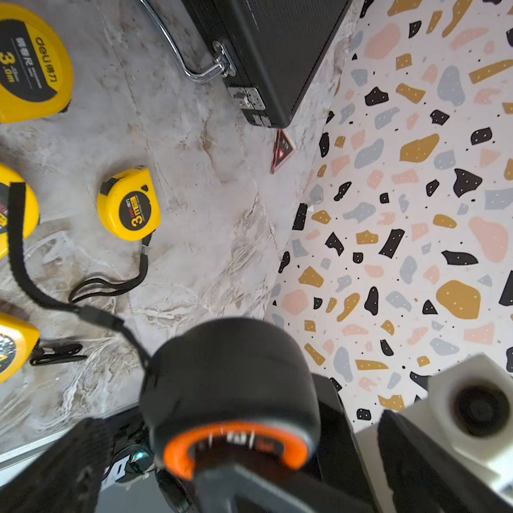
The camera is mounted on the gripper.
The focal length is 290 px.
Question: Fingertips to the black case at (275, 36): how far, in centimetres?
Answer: I'd put it at 31.4 centimetres.

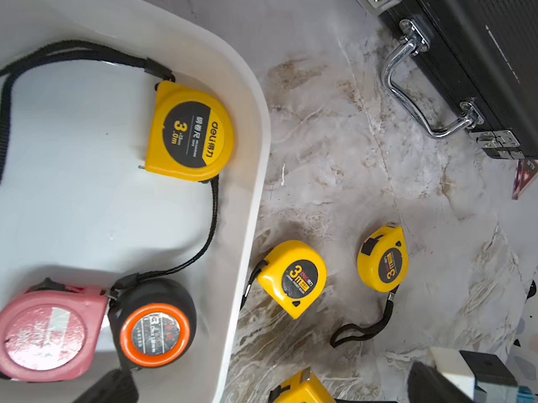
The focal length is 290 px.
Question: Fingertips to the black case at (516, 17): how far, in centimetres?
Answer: I'd put it at 31.9 centimetres.

